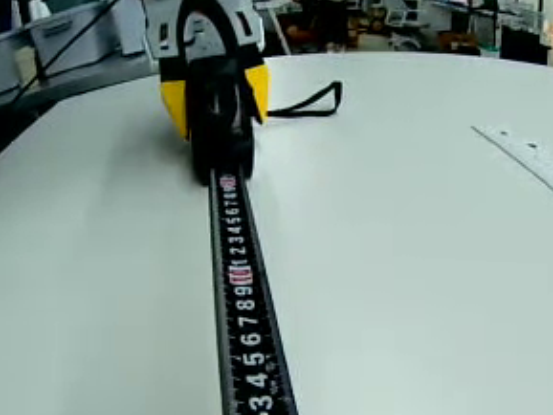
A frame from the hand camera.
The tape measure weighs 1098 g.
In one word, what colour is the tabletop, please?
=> White
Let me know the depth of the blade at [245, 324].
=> 159 millimeters
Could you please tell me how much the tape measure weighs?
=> 1098 g
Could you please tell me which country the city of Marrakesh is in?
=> Morocco
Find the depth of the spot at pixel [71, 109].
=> 599 millimeters
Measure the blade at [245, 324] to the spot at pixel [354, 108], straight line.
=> 329 millimeters
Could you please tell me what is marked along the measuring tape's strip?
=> It has pale numbers and tick marks on a black background, with a few red-highlighted marks.
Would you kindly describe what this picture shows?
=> A tape measure with yellow and black parts sits on a pale table with its strip pulled out towards the camera, and there is a cluttered room behind it.
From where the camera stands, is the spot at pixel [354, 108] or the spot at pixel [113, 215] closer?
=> the spot at pixel [113, 215]
